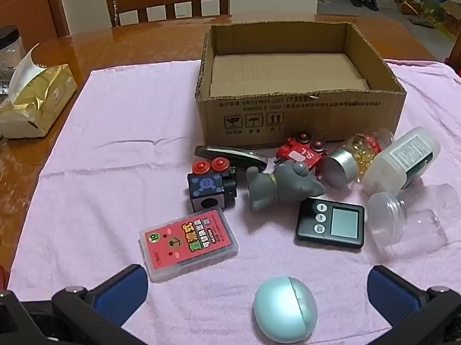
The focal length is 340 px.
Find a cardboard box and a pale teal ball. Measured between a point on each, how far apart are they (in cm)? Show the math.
Cardboard box: pixel (298, 111), depth ≈ 37.6 cm
Pale teal ball: pixel (286, 310), depth ≈ 25.7 cm
Offset in the image plane ≈ 18.7 cm
Depth offset = 37.6 - 25.7 = 11.9 cm
Distance = √(offset in the image plane² + depth offset²) = √(18.7² + 11.9²) = 22.2 cm
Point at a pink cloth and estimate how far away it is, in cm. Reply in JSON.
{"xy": [90, 174], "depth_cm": 38.2}
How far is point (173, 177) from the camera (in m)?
0.381
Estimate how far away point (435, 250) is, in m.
0.315
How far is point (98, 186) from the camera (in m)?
0.370
